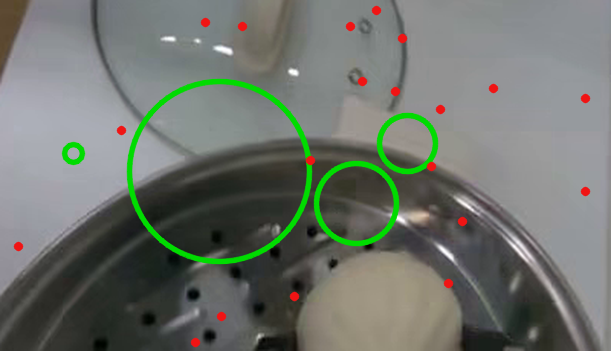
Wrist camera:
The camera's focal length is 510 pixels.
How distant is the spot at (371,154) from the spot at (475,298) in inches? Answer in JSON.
{"estimate_in": 4.0}

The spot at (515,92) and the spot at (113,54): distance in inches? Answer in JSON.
{"estimate_in": 15.8}

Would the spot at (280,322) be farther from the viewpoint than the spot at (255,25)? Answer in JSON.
{"estimate": false}

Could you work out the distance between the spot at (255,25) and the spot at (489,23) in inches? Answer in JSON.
{"estimate_in": 10.5}

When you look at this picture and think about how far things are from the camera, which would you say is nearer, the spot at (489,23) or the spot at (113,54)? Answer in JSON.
{"estimate": "spot at (113,54)"}

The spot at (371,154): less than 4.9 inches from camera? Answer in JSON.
{"estimate": false}

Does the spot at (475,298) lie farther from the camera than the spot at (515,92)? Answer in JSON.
{"estimate": false}

